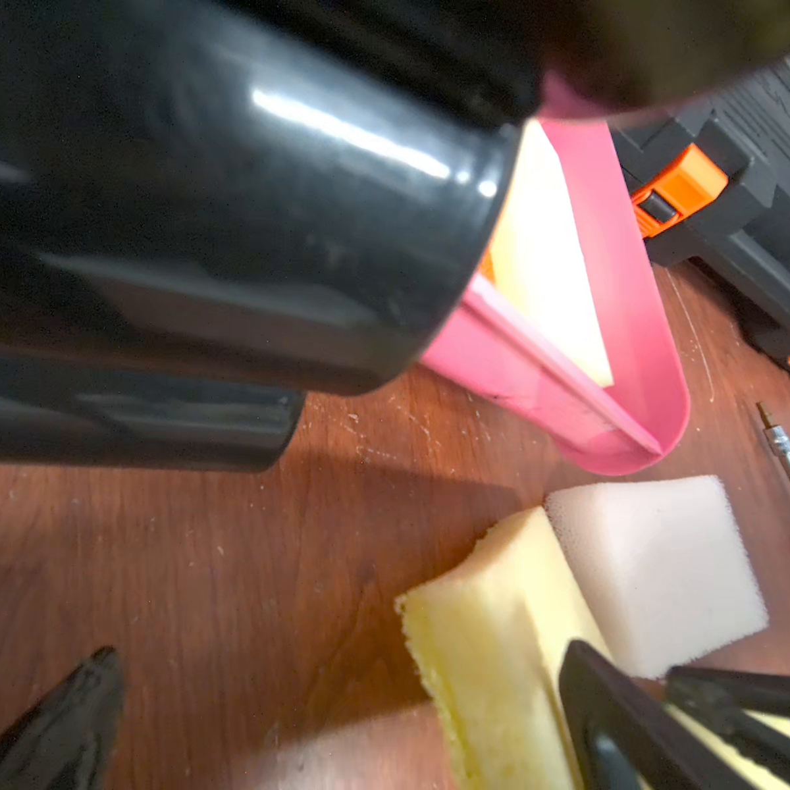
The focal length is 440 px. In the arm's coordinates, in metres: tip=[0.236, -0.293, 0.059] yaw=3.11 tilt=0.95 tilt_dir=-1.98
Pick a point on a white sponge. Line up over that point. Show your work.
White sponge: pixel (661, 567)
Going straight down, the gripper lands at: (275, 641)
Error right in the image ≈ 0.161 m
Error up in the image ≈ 0.022 m
Image right, in the arm's axes = (cos(yaw), sin(yaw)) = (cos(3.11), sin(3.11)) = (-1.000, 0.032)
Image up, in the arm's axes = (-sin(yaw), cos(yaw)) = (-0.032, -1.000)
Move = error right * image right + error up * image up = 0.161 * (-1.000, 0.032) + 0.022 * (-0.032, -1.000) = (-0.162, -0.017) m
Goal = tip + move = (0.236, -0.293) + (-0.162, -0.017) = (0.074, -0.310) m
Length of the move = sqrt((-0.162)^2 + (-0.017)^2) = 0.163 m
Lined up before moving (within 0.02 m)? 0.163 >= 0.02, so no
